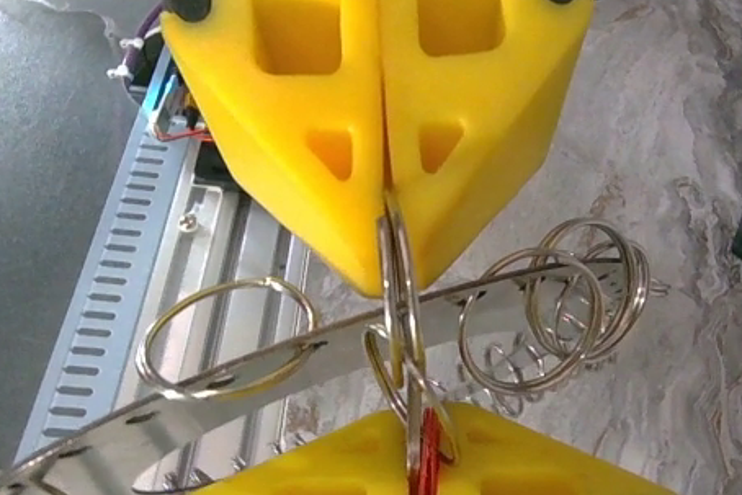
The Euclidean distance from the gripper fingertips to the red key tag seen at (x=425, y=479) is 2.3 cm.
